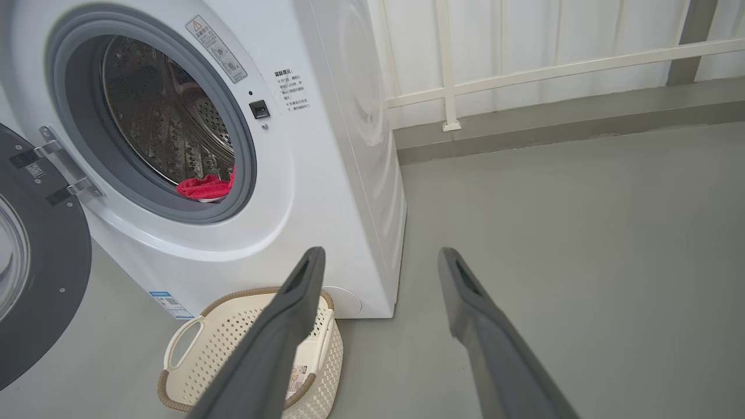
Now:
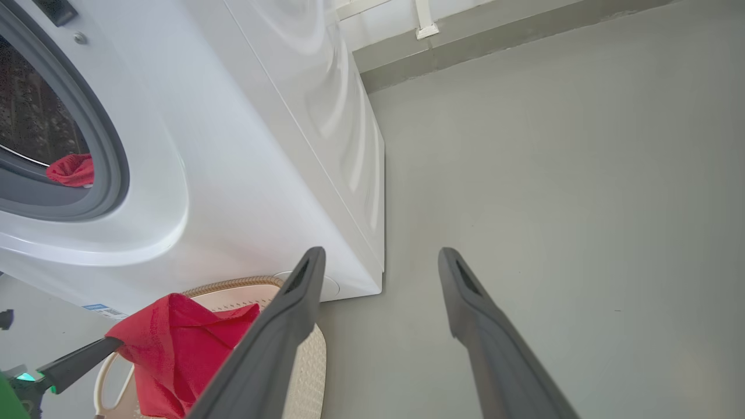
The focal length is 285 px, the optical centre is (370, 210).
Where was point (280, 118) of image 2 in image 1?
[357, 182]
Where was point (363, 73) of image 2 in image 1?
[398, 150]
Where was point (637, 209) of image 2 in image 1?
[595, 283]
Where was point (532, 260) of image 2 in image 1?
[511, 310]
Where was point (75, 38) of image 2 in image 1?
[262, 126]
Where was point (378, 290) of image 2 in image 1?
[390, 314]
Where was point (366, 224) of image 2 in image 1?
[390, 262]
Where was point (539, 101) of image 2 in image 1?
[533, 193]
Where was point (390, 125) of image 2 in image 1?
[413, 193]
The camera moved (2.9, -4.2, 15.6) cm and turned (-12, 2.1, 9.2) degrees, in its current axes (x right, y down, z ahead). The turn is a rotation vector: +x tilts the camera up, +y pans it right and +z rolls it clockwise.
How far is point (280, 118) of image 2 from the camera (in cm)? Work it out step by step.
Match in image 1: (357, 182)
Lens distortion: small
With the camera's turn undone = (357, 182) rotated by (12, -2.1, -9.2) degrees = (336, 123)
Disparity in x = 336 − 280 = 56 px
Pixels from centre = 336 − 370 = -34 px
Depth = (focal length × move right − pixels from centre × move ahead) / disparity = (285 × 2.9 − (-34) × 15.6) / 56 = (826.5 − (-530.4)) / 56 = 1356.9 / 56 = 24.2 cm
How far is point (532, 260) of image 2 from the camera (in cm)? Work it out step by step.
Match in image 1: (511, 310)
Lens distortion: small
With the camera's turn undone = (511, 310) rotated by (12, -2.1, -9.2) degrees = (501, 225)
Disparity in y = 225 − 260 = -35 px
Pixels from centre = 225 − 210 = 15 px
Depth = (focal length × move down − pixels from centre × move ahead) / disparity = (285 × (-4.2) − 15 × 15.6) / (-35) = (-1197 − 234) / (-35) = -1431 / (-35) = 40.9 cm
